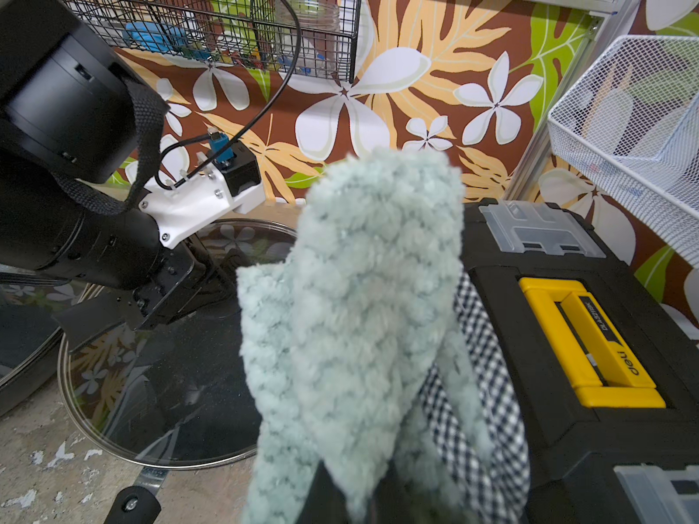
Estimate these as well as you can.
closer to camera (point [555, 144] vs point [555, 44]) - point [555, 144]
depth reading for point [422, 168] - 0.068 m
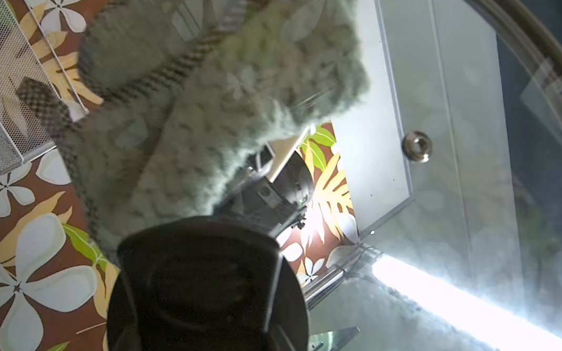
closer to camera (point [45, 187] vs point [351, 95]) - point [351, 95]
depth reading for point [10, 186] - 0.538 m
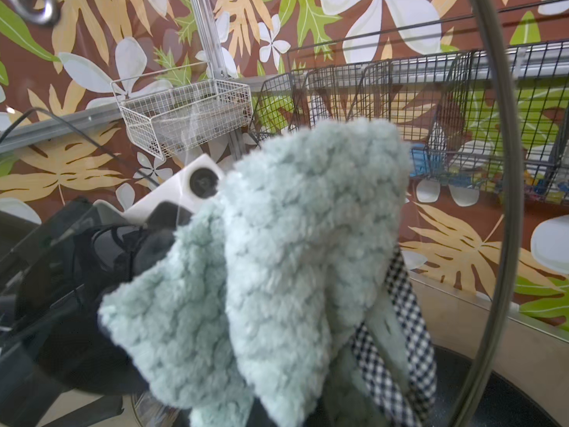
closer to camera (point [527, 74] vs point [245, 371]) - point [245, 371]
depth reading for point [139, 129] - 0.559 m
